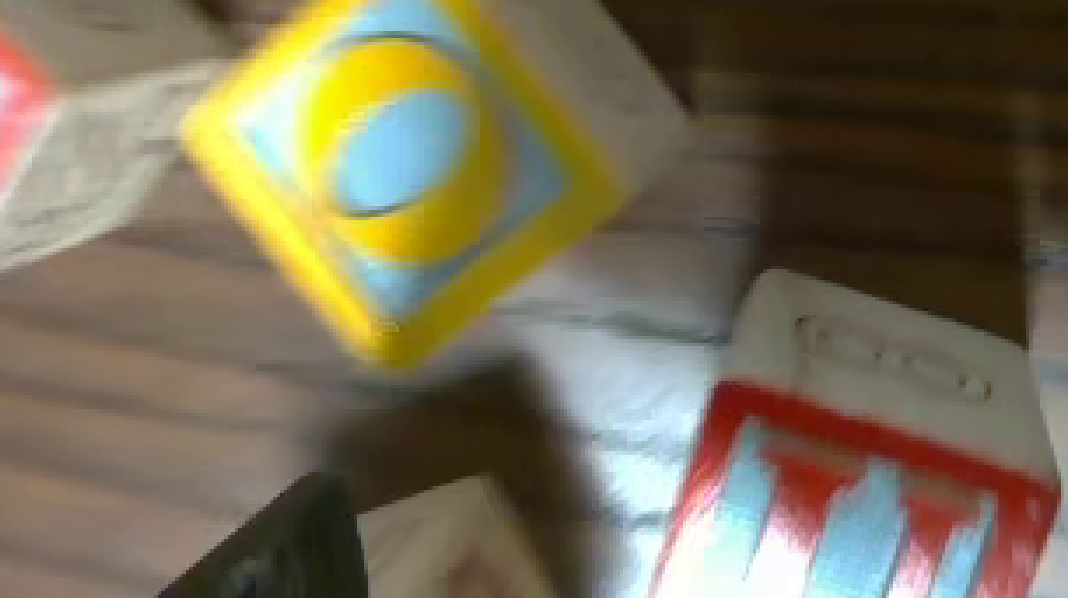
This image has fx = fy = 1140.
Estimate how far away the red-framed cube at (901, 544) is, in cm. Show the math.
Actual span ≈ 3.0 cm
Opposite edges: (687, 473), (1029, 587)
Span in pixels = sqrt((1029 - 687)^2 + (587 - 473)^2) = 360 px
Distance = focal length * actual span / span in pixels = 1140 * 3.0 / 360 = 9.5 cm
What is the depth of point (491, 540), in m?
0.128
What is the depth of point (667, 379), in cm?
12.9
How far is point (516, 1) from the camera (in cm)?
10.0
